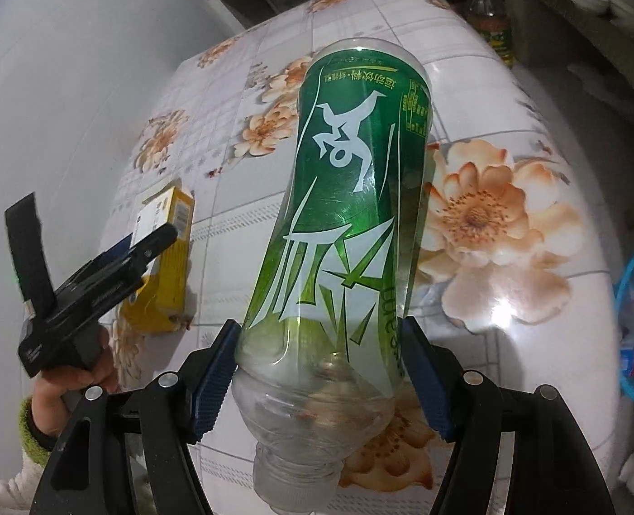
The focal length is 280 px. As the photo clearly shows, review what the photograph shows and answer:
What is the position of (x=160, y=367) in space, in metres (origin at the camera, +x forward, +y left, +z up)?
(0.209, 0.142, -0.099)

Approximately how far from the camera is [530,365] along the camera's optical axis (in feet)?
0.307

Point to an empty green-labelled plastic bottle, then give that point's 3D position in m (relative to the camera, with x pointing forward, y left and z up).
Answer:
[342,210], at (0.103, -0.009, 0.018)

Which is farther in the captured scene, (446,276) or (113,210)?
(113,210)

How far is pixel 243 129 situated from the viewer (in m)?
0.263

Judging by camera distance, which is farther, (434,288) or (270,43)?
(270,43)

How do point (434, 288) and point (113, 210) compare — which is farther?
point (113, 210)

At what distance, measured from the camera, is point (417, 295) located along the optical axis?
13.4 cm

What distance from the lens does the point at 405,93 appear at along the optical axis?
0.351 feet

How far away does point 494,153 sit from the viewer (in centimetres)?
13.2

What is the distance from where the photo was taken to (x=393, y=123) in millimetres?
106

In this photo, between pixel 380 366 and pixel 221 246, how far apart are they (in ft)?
0.540

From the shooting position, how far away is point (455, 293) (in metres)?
0.124

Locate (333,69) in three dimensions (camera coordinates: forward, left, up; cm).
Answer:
(11.0, -0.8, 8.9)

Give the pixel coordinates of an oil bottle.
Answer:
[489,16]

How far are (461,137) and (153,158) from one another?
42.6 centimetres

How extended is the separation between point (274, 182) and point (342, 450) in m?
0.186

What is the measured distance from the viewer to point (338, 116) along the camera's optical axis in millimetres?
108

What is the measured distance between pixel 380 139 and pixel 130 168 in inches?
18.30
